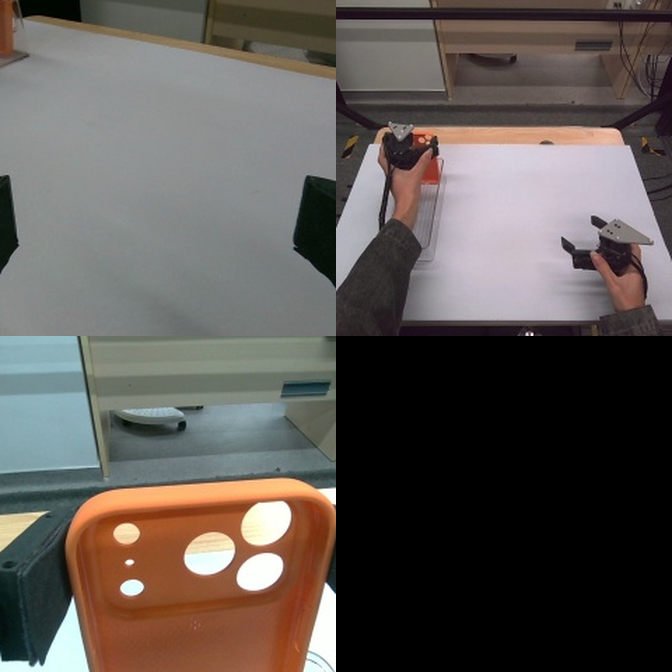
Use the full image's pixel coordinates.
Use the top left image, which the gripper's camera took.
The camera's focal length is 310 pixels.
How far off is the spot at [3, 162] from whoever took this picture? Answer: 22 centimetres
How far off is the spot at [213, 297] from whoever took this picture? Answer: 16 centimetres
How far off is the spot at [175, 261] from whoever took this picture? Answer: 17 centimetres
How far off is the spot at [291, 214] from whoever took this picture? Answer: 20 centimetres
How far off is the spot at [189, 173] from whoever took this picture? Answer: 23 centimetres
